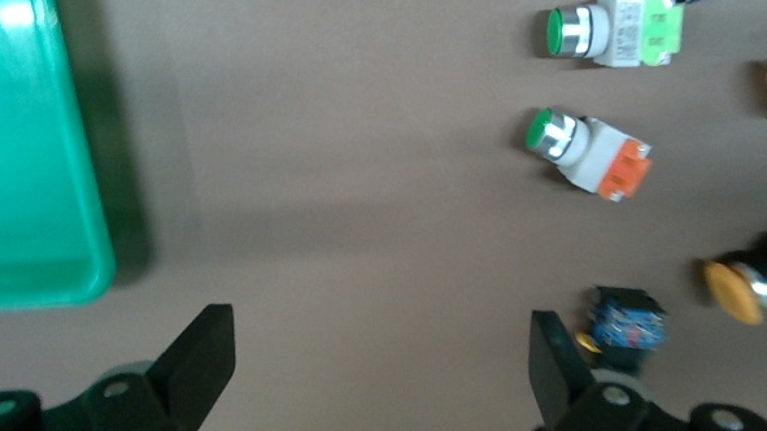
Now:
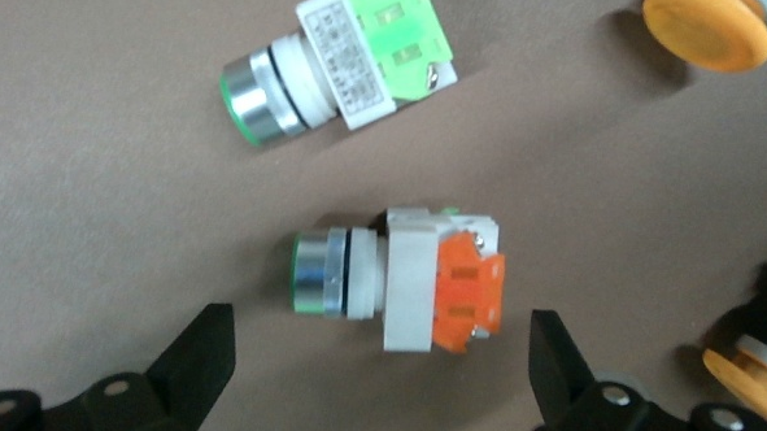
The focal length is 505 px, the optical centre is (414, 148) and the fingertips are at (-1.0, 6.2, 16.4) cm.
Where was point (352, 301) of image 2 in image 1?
[566, 154]
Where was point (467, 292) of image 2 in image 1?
[625, 171]
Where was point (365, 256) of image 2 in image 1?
[582, 133]
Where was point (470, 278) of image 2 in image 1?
[630, 165]
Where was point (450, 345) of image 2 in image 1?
[603, 195]
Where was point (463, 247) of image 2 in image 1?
[633, 148]
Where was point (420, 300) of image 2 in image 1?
[601, 165]
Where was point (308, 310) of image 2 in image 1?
[536, 150]
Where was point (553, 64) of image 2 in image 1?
[710, 75]
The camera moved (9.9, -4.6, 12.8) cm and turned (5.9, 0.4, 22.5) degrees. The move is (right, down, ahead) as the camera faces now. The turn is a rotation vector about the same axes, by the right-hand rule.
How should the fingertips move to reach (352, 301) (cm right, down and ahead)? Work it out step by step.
Same point in image 1: (566, 154)
Lens distortion: small
With the camera's turn undone = (566, 154) rotated by (-5.9, -0.4, -22.5) degrees = (563, 147)
Parallax in x = 563 - 352 = 211 px
Pixels from centre = 563 - 414 = 149 px
Depth = (focal length × move right - pixels from centre × move ahead) / parallax = (505 × 9.9 - 149 × 12.8) / 211 = (4999.5 - 1907.2) / 211 = 3092.3 / 211 = 14.7 cm
Right of the camera = (x - centre x) × depth / focal length = (352 - 414) × 14.7 / 505 = -1.8 cm
Down from the camera = (y - centre y) × depth / focal length = (301 - 148) × 14.7 / 505 = 4.5 cm
From the fingertips = (right, down, depth) - fingertips = (-1.8, 4.5, 14.7) - (-1.0, 6.2, 16.4) = (-0.8, -1.7, -1.7) cm
Between the fingers? no
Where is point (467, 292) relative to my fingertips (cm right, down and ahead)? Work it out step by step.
Same point in image 1: (625, 171)
Lens distortion: small
With the camera's turn undone = (625, 171) rotated by (-5.9, -0.4, -22.5) degrees = (624, 140)
Parallax in x = 624 - 467 = 157 px
Pixels from centre = 624 - 414 = 210 px
Depth = (focal length × move right - pixels from centre × move ahead) / parallax = (505 × 9.9 - 210 × 12.8) / 157 = (4999.5 - 2688) / 157 = 2311.5 / 157 = 14.7 cm
Right of the camera = (x - centre x) × depth / focal length = (467 - 414) × 14.7 / 505 = 1.5 cm
Down from the camera = (y - centre y) × depth / focal length = (292 - 148) × 14.7 / 505 = 4.2 cm
From the fingertips = (right, down, depth) - fingertips = (1.5, 4.2, 14.7) - (-1.0, 6.2, 16.4) = (2.5, -2.0, -1.7) cm
Between the fingers? no
